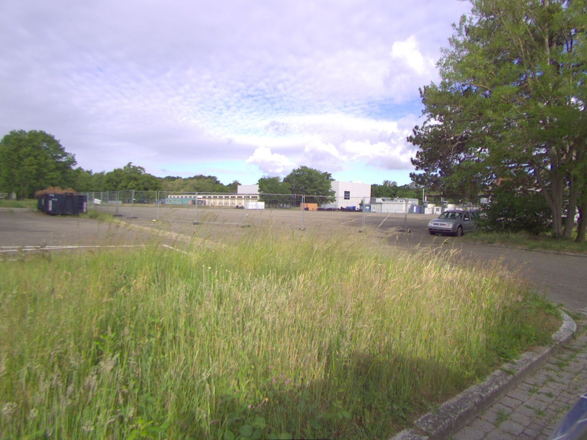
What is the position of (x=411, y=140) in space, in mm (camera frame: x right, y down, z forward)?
(8352, -5440, 25604)

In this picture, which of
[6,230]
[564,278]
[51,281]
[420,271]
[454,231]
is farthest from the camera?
[454,231]

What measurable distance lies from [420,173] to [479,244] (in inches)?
385

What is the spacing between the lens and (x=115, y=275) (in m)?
4.70

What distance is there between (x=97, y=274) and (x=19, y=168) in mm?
71608

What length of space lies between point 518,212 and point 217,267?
54.0 ft

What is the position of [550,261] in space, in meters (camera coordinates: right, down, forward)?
(7.75, 1.20, 10.85)

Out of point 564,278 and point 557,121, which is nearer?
point 564,278

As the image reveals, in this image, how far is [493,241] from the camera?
16.1 m

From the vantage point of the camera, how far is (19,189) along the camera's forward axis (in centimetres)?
6513

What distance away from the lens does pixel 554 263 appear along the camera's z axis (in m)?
10.4

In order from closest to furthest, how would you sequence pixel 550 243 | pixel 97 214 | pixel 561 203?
pixel 550 243 → pixel 561 203 → pixel 97 214

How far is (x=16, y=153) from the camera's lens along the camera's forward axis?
62.2m

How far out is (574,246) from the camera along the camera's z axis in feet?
44.9

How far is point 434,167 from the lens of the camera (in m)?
24.7

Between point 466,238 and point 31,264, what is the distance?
17491 millimetres

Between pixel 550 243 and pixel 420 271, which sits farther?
pixel 550 243

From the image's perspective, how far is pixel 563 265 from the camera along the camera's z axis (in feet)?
33.1

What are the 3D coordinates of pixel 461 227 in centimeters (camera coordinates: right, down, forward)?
(935, 40, 2005)

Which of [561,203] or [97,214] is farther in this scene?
[97,214]

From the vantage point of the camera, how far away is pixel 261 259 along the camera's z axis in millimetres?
5365

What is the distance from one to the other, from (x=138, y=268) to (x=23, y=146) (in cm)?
7453

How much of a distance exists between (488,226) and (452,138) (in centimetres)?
832
